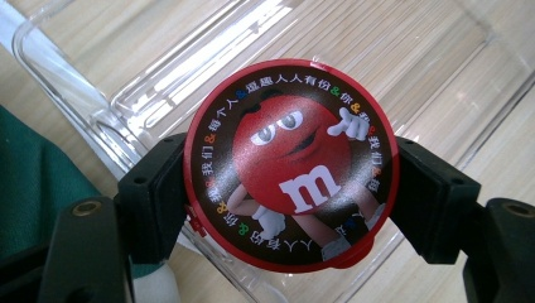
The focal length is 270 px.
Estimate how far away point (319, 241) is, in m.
0.069
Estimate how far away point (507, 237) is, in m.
0.056
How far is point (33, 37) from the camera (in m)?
0.177
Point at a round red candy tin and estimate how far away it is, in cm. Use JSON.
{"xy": [292, 166], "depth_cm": 7.0}
